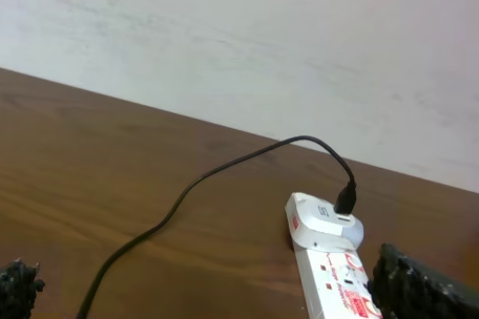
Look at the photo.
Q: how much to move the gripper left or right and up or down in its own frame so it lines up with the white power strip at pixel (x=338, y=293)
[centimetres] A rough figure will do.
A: right by 12cm, down by 15cm
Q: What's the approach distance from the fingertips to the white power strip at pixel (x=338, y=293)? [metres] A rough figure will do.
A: 0.15m
